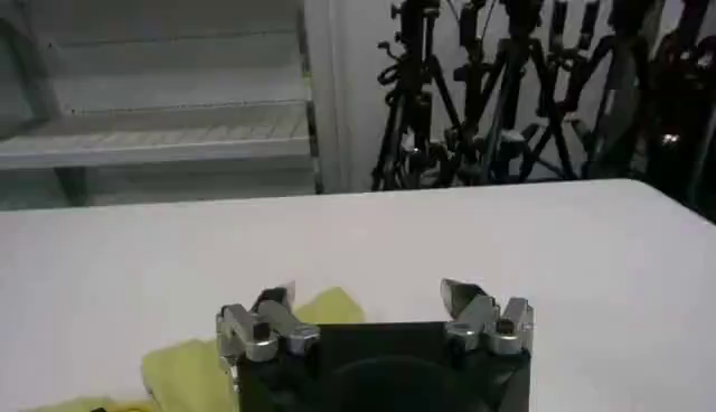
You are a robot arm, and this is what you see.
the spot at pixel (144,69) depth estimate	45.1in
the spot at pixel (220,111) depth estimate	44.5in
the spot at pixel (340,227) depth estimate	15.6in
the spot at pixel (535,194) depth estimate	17.3in
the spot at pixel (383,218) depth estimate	16.1in
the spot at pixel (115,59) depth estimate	44.5in
